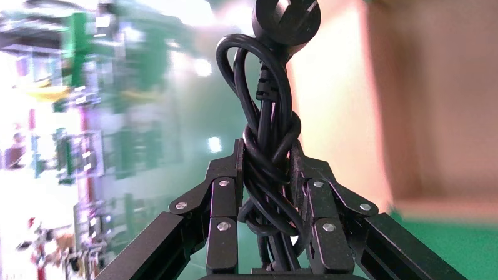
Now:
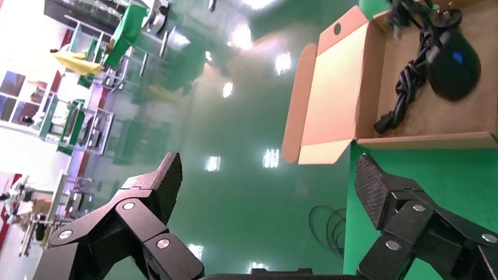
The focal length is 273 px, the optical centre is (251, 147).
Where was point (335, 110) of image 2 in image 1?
[345, 147]
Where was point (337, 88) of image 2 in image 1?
[339, 112]
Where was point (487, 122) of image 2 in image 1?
out of view
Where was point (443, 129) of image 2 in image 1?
out of view
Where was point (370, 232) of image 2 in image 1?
out of view
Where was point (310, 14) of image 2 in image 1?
out of view
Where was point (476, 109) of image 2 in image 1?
out of view
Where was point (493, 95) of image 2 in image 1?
out of view
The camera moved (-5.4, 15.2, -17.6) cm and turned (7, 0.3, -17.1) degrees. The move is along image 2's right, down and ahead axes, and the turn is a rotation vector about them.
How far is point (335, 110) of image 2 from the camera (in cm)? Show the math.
Match in image 1: (345, 147)
Lens distortion: small
Without the rotation = (345, 147) rotated by (-7, -0.3, 17.1) degrees = (336, 208)
Parallax in y = 208 - 110 = 98 px
Pixels from centre = 208 - 147 = 61 px
Depth = (focal length * move down - pixels from centre * move ahead) / parallax = (273 * 15.2 - 61 * (-17.6)) / 98 = (4149.6 - (-1073.6)) / 98 = 5223.2 / 98 = 53.3 cm
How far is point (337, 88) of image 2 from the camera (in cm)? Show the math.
Match in image 1: (339, 112)
Lens distortion: small
Without the rotation = (339, 112) rotated by (-7, -0.3, 17.1) degrees = (339, 172)
Parallax in y = 172 - 88 = 84 px
Pixels from centre = 172 - 147 = 25 px
Depth = (focal length * move down - pixels from centre * move ahead) / parallax = (273 * 15.2 - 25 * (-17.6)) / 84 = (4149.6 - (-440)) / 84 = 4589.6 / 84 = 54.6 cm
